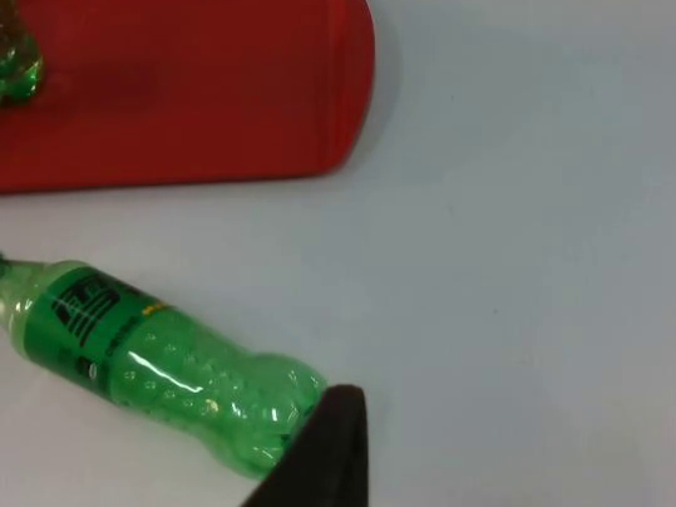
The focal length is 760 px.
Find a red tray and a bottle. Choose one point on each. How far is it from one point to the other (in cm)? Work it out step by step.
Red tray: at (202, 74), depth: about 61.1 cm
Bottle: at (73, 319), depth: about 39.7 cm
Gap across the image: about 16.9 cm
Depth gap = 61.1 - 39.7 = 21.4 cm
Total distance = sqrt(gap across the image^2 + depth gap^2) = sqrt(16.9^2 + 21.4^2) = 27.3 cm
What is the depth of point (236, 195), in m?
0.529
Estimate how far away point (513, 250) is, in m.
0.491
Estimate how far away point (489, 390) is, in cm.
42.8
